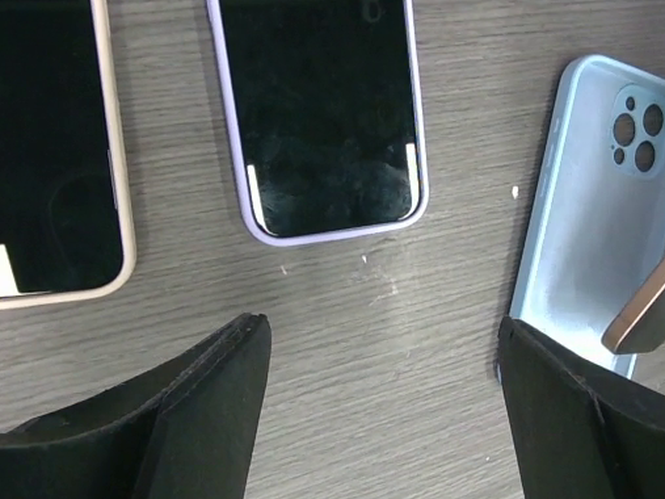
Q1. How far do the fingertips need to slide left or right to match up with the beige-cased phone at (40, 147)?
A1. 10.9 cm left

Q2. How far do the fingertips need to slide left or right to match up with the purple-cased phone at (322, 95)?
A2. 2.3 cm left

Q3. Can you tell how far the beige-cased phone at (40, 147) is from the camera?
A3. 16.2 cm

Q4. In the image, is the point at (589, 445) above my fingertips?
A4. no

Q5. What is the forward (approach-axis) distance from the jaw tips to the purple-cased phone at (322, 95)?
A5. 9.2 cm

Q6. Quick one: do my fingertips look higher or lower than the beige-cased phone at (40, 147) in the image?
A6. lower

